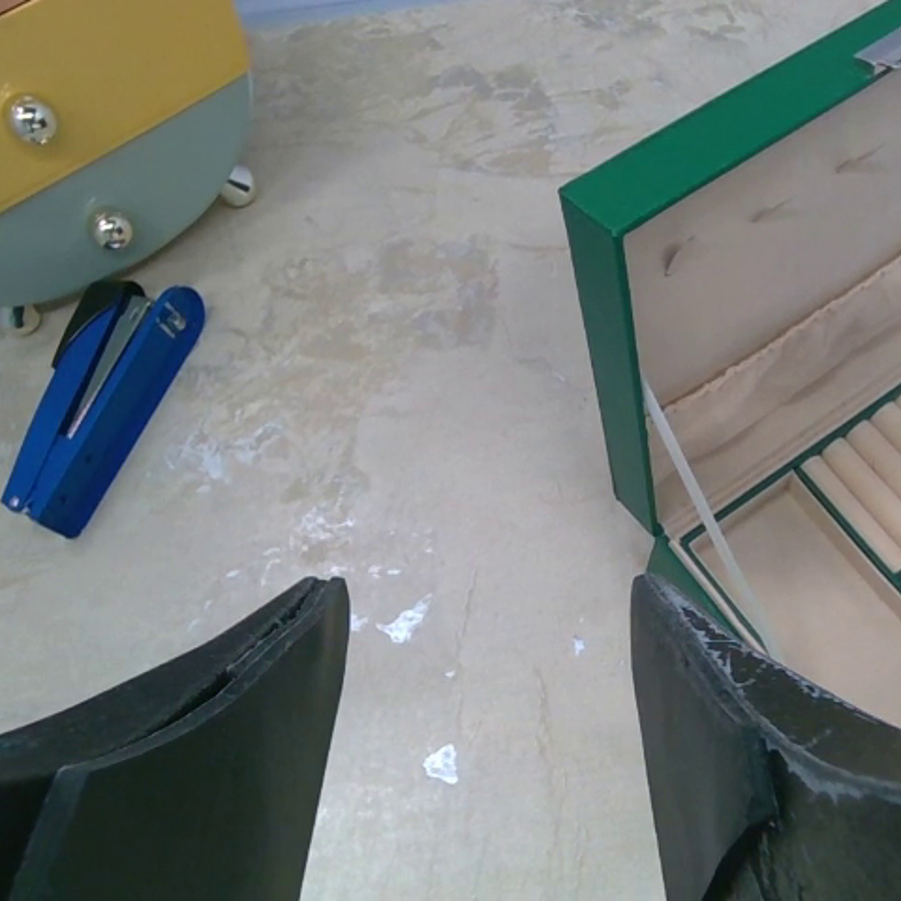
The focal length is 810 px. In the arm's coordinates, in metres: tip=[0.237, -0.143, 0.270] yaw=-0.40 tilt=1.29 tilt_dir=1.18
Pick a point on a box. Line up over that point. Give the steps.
Box: pixel (851, 398)
Where the gripper would land: (535, 750)
Gap right in the image ≈ 0.150 m
Gap up in the image ≈ 0.148 m
Image right, in the arm's axes = (cos(yaw), sin(yaw)) = (cos(-0.40), sin(-0.40)) = (0.921, -0.389)
Image up, in the arm's axes = (-sin(yaw), cos(yaw)) = (0.389, 0.921)
Move = gap right × image right + gap up × image up = 0.150 × (0.921, -0.389) + 0.148 × (0.389, 0.921) = (0.196, 0.078) m
New position = tip + move = (0.237, -0.143) + (0.196, 0.078) = (0.433, -0.065) m
Distance to move = √(0.196² + 0.078²) = 0.211 m
Lined up to begin with (within 0.02 m)? 0.211 ≥ 0.02, so no
